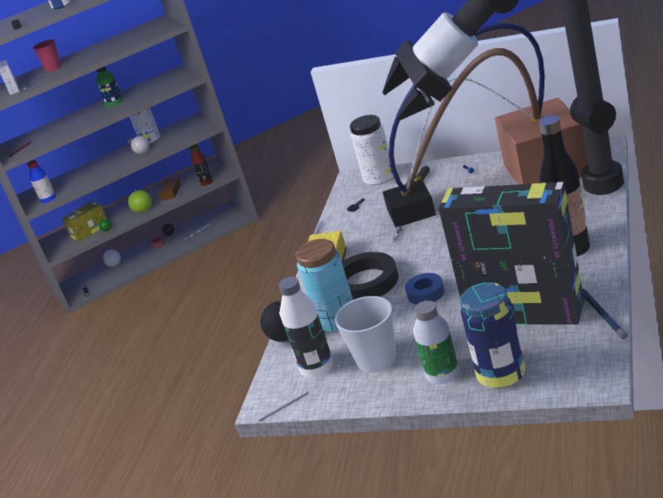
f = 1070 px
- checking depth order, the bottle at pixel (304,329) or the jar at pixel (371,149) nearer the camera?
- That would be the bottle.
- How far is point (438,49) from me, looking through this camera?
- The camera is 1.56 m from point (438,49).
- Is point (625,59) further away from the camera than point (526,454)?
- yep
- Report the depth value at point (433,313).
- Point (433,313) sits about 1.47 m away.
